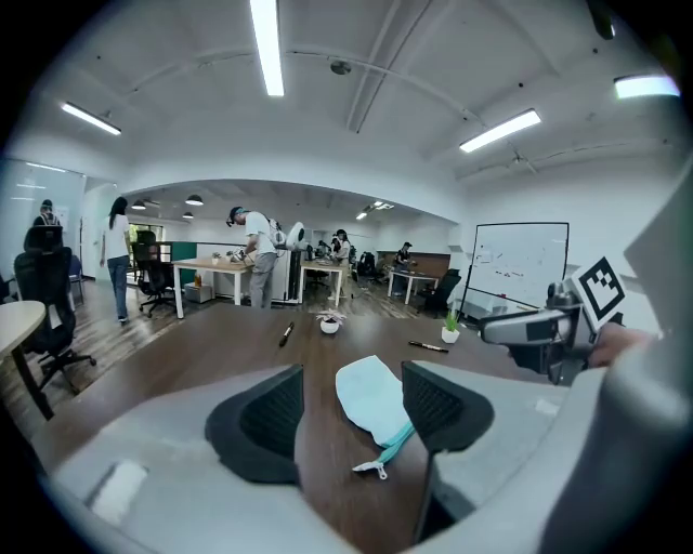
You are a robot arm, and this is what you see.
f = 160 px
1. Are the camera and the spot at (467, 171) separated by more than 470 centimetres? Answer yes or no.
No
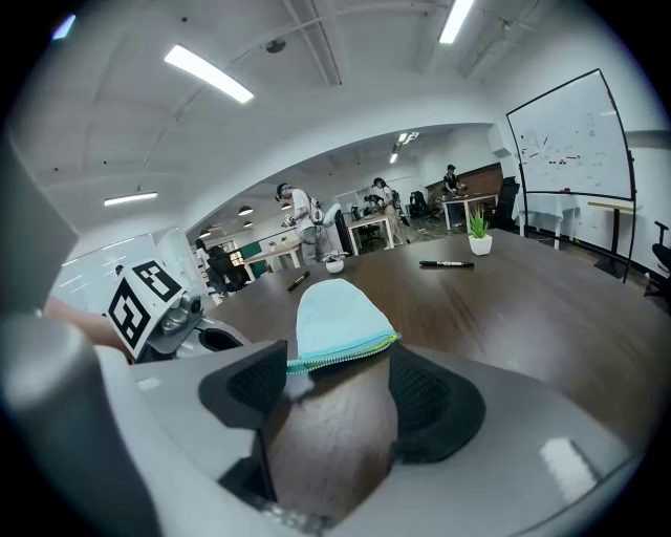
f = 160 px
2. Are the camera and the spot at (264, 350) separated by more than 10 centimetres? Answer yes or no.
No
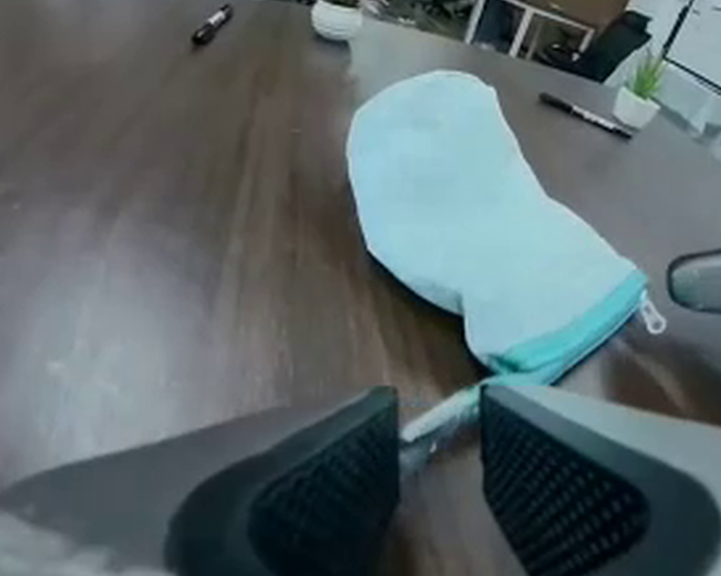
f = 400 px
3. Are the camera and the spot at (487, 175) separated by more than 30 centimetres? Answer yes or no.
No
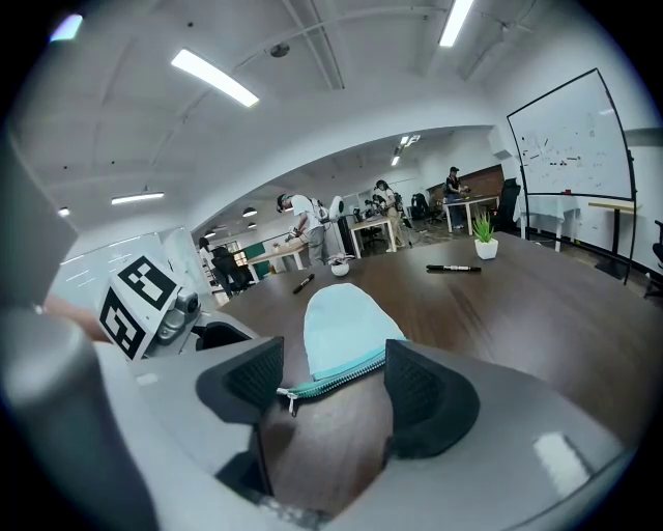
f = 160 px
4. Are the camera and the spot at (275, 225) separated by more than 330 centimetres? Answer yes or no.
Yes
